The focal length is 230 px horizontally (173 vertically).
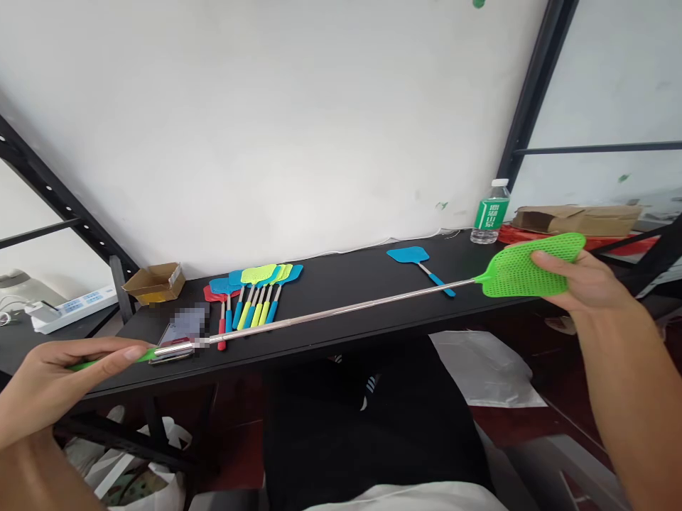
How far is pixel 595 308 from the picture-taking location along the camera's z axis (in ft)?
0.906

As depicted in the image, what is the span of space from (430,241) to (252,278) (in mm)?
594

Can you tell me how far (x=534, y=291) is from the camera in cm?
29.9

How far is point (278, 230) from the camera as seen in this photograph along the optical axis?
671 millimetres

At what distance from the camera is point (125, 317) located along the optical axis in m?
0.550

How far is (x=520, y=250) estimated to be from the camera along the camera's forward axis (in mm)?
262

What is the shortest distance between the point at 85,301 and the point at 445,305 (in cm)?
90.5

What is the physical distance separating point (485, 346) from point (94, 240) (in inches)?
61.45

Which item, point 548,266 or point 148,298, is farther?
point 148,298

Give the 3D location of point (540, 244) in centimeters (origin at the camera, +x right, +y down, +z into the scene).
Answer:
(21.0, -1.6, 26.3)

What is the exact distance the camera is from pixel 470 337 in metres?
1.191

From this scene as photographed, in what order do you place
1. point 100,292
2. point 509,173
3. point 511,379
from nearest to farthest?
point 100,292 → point 509,173 → point 511,379

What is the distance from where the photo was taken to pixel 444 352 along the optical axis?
3.743 ft

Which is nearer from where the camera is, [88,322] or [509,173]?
[88,322]

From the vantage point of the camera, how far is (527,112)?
60.5 cm

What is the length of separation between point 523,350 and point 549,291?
95.1 cm

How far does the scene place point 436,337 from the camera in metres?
1.240

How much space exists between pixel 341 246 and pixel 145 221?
1.861ft

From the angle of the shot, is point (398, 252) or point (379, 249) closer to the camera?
point (398, 252)

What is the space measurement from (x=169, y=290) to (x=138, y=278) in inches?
4.55

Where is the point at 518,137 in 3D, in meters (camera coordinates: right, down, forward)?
(0.466, -0.416, 0.655)

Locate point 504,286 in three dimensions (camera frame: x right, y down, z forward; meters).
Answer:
(0.190, 0.049, 0.288)

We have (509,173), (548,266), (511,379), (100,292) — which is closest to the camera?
(548,266)
